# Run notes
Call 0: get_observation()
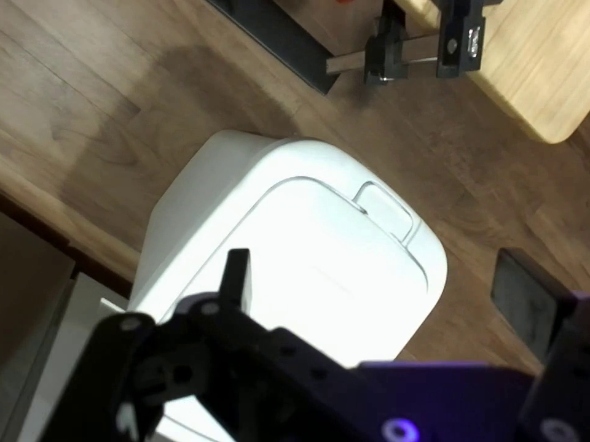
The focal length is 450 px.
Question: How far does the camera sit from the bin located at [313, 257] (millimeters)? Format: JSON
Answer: {"value_mm": 501}

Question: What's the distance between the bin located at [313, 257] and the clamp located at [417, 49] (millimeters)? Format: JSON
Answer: {"value_mm": 242}

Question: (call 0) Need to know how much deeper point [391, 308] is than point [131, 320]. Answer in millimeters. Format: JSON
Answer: {"value_mm": 440}

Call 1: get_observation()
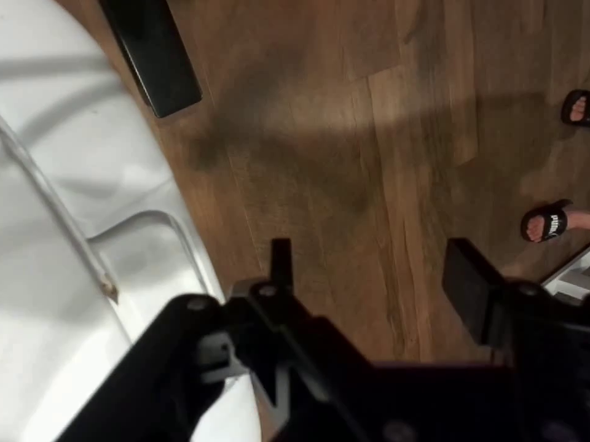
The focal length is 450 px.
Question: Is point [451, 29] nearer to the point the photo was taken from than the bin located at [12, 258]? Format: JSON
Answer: {"value": false}

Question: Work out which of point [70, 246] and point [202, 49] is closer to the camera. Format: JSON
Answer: {"value": "point [70, 246]"}

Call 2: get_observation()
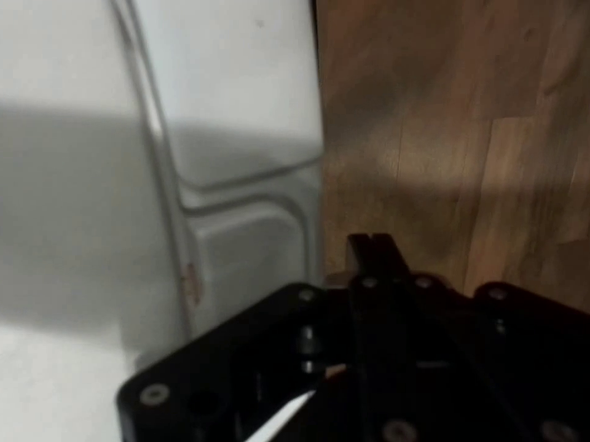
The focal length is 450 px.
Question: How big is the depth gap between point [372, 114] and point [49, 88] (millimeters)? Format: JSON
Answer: {"value_mm": 694}

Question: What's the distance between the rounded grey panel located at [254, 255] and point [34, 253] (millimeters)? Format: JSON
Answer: {"value_mm": 50}

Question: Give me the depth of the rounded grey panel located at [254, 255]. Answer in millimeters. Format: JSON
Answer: {"value_mm": 117}

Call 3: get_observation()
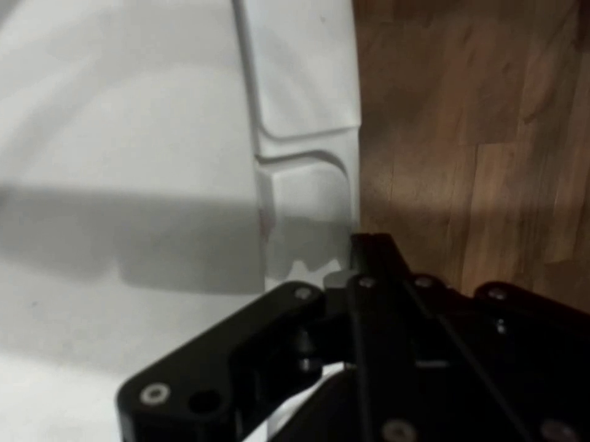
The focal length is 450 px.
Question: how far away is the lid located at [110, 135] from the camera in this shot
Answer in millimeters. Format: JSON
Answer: {"value_mm": 116}

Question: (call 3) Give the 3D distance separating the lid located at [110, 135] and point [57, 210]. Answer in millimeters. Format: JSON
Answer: {"value_mm": 23}

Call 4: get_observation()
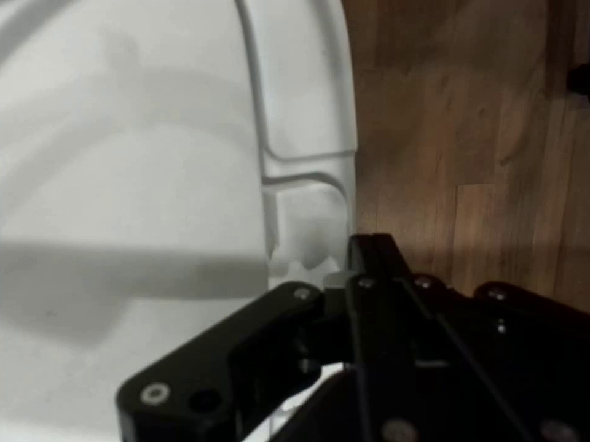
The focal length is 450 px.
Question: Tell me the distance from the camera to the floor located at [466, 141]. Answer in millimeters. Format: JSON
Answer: {"value_mm": 950}

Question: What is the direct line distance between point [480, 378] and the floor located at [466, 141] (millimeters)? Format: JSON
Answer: {"value_mm": 944}

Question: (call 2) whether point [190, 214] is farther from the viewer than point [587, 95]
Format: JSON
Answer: {"value": false}

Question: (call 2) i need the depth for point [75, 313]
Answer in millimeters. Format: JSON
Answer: {"value_mm": 98}

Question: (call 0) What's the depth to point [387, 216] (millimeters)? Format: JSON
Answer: {"value_mm": 523}

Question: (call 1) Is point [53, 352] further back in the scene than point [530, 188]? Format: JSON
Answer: {"value": false}

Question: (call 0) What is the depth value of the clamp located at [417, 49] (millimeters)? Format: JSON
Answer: {"value_mm": 349}

